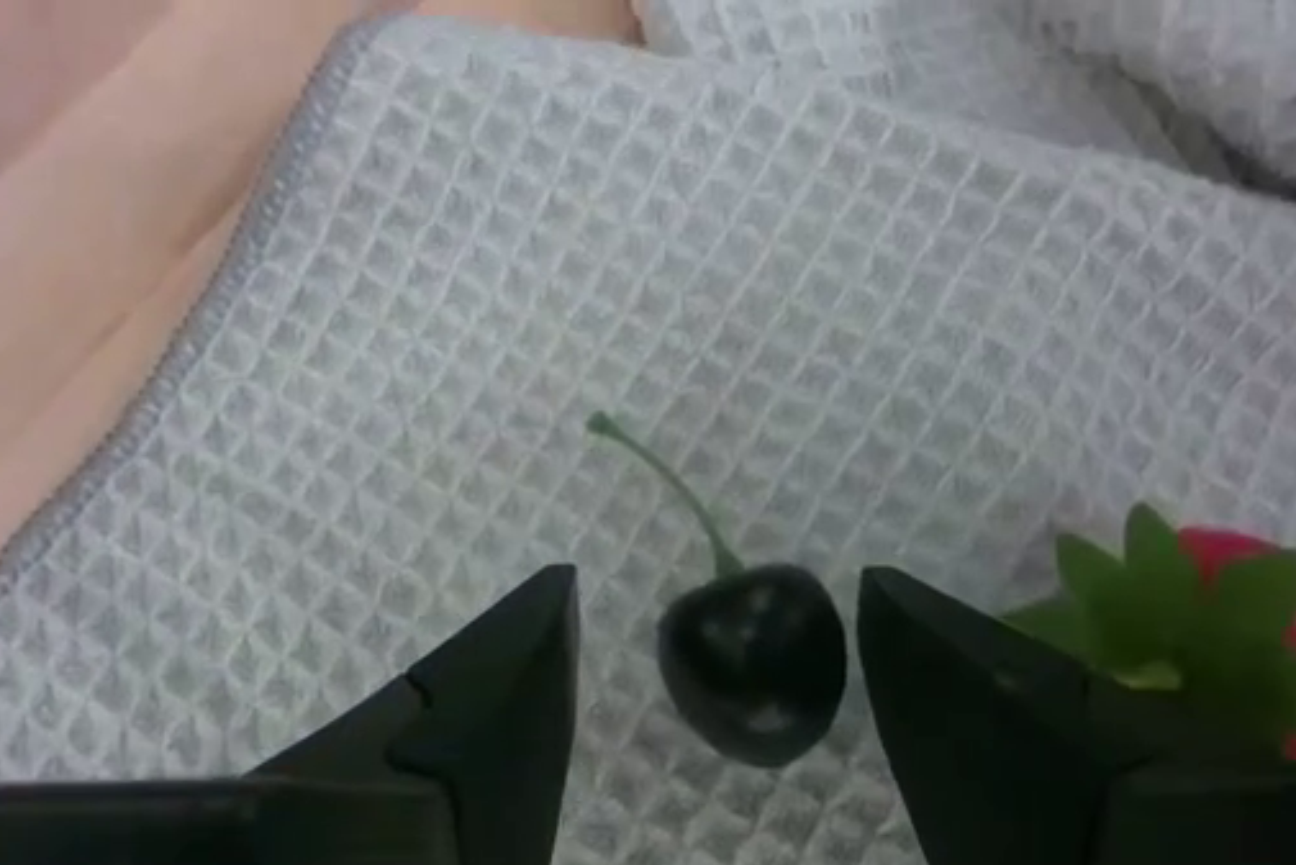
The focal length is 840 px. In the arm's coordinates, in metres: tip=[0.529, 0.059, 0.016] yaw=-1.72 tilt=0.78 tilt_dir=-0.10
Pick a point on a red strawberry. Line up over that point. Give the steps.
Red strawberry: pixel (1243, 640)
Where the gripper would land: (739, 599)
Offset right in the image ≈ 0.057 m
Offset up in the image ≈ -0.008 m
Image right, in the arm's axes = (cos(yaw), sin(yaw)) = (cos(-1.72), sin(-1.72)) = (-0.149, -0.989)
Image up, in the arm's axes = (-sin(yaw), cos(yaw)) = (0.989, -0.149)
Move = offset right * image right + offset up * image up = 0.057 * (-0.149, -0.989) + (-0.008) * (0.989, -0.149) = (-0.016, -0.055) m
Goal = tip + move = (0.529, 0.059) + (-0.016, -0.055) = (0.513, 0.004) m
Length of the move = sqrt((-0.016)^2 + (-0.055)^2) = 0.057 m
Lined up before moving (within 0.02 m)? 0.057 >= 0.02, so no
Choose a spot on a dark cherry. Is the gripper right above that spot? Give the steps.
Dark cherry: pixel (753, 660)
Where the gripper would land: (739, 599)
Offset right in the image ≈ 0.001 m
Offset up in the image ≈ -0.008 m
Image right, in the arm's axes = (cos(yaw), sin(yaw)) = (cos(-1.72), sin(-1.72)) = (-0.149, -0.989)
Image up, in the arm's axes = (-sin(yaw), cos(yaw)) = (0.989, -0.149)
Move = offset right * image right + offset up * image up = 0.001 * (-0.149, -0.989) + (-0.008) * (0.989, -0.149) = (-0.008, 0.000) m
Goal = tip + move = (0.529, 0.059) + (-0.008, 0.000) = (0.521, 0.059) m
Length of the move = sqrt((-0.008)^2 + 0.000^2) = 0.008 m
Lined up (within 0.02 m)? 0.008 < 0.02, so yes
